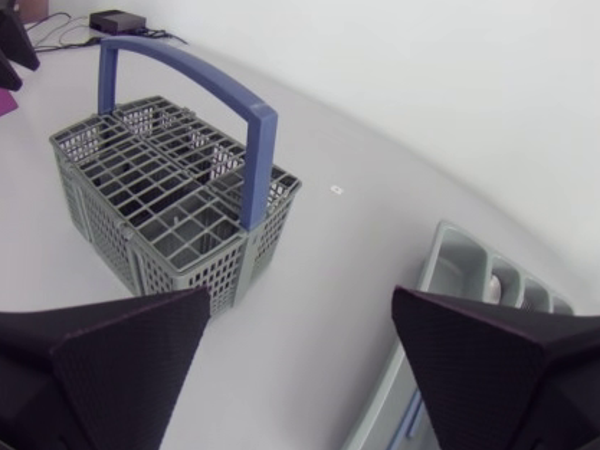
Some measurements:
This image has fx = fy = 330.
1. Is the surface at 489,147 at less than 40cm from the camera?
Nope.
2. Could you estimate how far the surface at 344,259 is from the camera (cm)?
40.6cm.
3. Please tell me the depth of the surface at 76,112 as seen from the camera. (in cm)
47.6cm.
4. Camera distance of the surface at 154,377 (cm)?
6.9cm.
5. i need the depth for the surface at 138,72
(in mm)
643mm.
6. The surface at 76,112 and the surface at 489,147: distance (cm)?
81.3cm.
